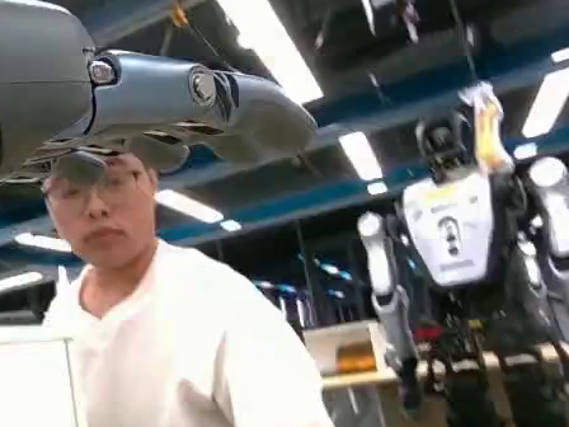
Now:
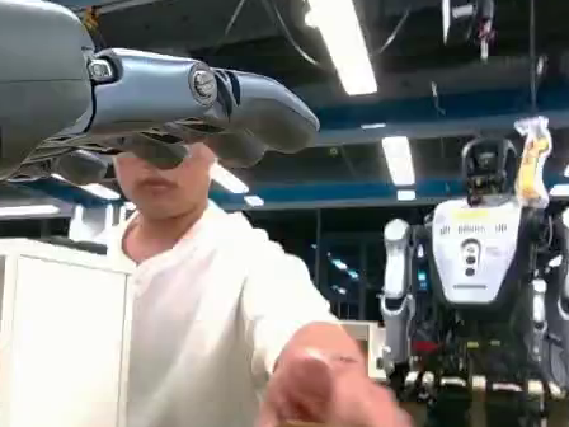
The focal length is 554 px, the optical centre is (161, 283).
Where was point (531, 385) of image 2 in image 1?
[545, 352]
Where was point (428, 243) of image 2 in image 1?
[406, 230]
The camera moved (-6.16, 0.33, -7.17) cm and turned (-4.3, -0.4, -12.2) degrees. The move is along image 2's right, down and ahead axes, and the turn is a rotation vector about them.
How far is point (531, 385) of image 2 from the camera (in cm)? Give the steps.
Match in image 1: (545, 352)
Lens distortion: small
Without the rotation = (545, 352) rotated by (4.3, 0.4, 12.2) degrees = (527, 390)
Parallax in y = 390 - 385 = 5 px, too small to triangulate
Estimated depth ≈ 160.1 cm
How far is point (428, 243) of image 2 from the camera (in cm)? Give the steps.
Match in image 1: (406, 230)
Lens distortion: small
Without the rotation = (406, 230) rotated by (4.3, 0.4, 12.2) degrees = (422, 242)
Parallax in x = 422 - 428 = -6 px, too small to triangulate
Estimated depth ≈ 169.0 cm
